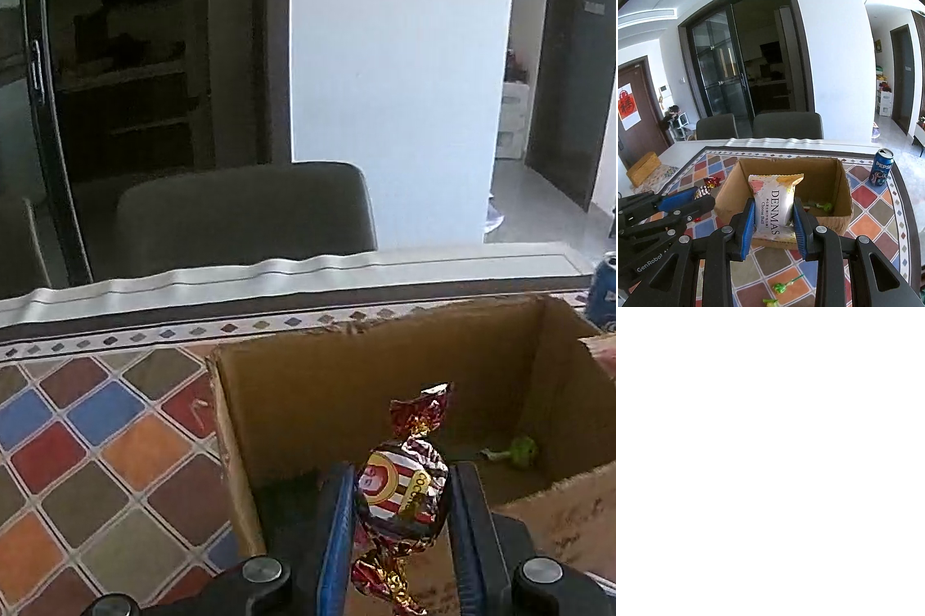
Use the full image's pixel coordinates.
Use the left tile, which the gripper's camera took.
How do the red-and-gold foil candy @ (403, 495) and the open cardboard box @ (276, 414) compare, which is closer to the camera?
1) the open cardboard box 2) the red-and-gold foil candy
2
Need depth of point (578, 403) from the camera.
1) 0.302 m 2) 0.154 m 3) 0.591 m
1
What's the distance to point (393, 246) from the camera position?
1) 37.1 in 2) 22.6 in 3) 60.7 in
3
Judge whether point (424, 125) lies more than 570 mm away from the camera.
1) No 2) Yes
2
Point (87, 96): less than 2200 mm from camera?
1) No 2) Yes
1
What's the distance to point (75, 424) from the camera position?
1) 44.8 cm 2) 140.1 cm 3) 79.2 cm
1
